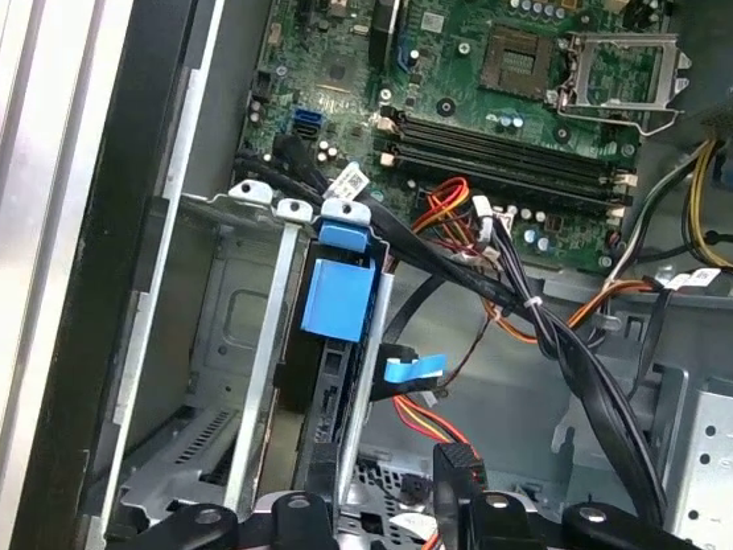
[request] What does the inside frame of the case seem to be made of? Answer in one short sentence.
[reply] It seems to be made of grey metal.
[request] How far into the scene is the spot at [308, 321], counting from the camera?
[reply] 18.4 cm.
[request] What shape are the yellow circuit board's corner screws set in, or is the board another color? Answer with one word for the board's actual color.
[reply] Green
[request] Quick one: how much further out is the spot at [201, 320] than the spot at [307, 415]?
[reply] 14.6 cm.
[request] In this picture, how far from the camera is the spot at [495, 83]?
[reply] 32.8 cm.
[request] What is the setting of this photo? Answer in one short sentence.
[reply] It shows the inside of an open desktop computer case.
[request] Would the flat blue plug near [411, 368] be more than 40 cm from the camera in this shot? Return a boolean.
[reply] False
